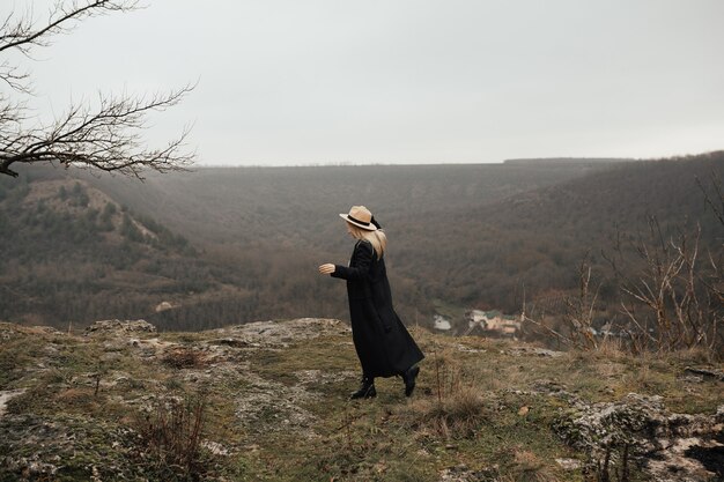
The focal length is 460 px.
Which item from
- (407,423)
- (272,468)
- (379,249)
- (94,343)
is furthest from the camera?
(94,343)

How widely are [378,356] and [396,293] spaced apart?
221ft

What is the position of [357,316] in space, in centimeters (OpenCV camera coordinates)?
(-5, 91, 561)

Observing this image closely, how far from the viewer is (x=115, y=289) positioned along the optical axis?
71.5 metres

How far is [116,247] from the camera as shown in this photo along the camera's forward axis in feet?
260

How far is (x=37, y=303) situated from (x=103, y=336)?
68467 millimetres

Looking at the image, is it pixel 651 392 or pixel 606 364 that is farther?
pixel 606 364

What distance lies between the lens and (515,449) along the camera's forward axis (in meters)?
4.07

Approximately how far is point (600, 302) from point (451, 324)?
1797 cm

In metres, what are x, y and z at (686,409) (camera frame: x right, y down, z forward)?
(2.97, 1.54, 4.24)

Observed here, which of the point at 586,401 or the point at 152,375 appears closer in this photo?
the point at 586,401

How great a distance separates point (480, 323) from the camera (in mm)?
51094

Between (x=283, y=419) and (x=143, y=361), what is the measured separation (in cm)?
276

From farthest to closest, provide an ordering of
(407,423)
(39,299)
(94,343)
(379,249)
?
(39,299)
(94,343)
(379,249)
(407,423)

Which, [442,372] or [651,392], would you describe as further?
[442,372]

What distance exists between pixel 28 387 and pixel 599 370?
655 cm

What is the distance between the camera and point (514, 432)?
444 cm

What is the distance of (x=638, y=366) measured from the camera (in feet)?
19.1

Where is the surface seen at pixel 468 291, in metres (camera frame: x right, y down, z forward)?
(17.05, 8.11, 73.94)

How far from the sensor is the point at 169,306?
66312 mm

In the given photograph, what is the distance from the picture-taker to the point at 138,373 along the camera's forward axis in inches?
227

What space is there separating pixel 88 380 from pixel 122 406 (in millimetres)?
1059

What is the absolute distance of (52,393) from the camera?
4723mm
